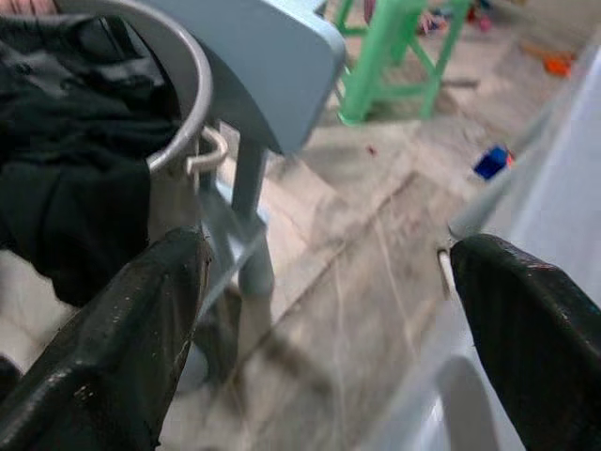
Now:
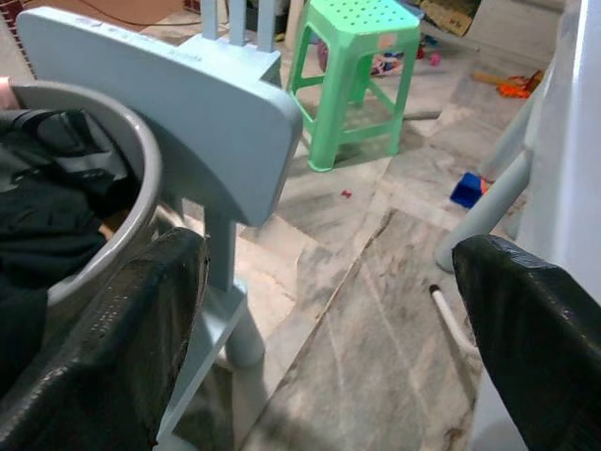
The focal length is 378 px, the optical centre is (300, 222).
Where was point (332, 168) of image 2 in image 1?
[362, 124]
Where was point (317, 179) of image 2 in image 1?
[345, 133]
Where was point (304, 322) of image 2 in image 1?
[314, 264]
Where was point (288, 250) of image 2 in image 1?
[308, 196]
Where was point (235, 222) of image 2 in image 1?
[267, 149]
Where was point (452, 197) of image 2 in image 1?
[475, 169]
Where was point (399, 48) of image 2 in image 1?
[450, 7]
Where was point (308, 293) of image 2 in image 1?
[321, 238]
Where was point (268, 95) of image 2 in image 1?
[319, 28]
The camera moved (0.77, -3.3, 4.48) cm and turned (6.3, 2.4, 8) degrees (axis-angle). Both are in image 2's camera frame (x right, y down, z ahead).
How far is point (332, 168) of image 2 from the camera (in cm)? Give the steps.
Match in image 1: (362, 124)
Lens distortion: small
Without the rotation = (362, 124) rotated by (-6.3, -2.4, -8) degrees = (334, 161)
Parallax in y = 161 − 168 = -7 px, too small to triangulate
Depth ≈ 125.5 cm
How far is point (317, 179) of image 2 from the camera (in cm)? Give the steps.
Match in image 1: (345, 133)
Lens distortion: small
Without the rotation = (345, 133) rotated by (-6.3, -2.4, -8) degrees = (319, 172)
Parallax in y = 172 − 179 = -7 px, too small to triangulate
Depth ≈ 121.6 cm
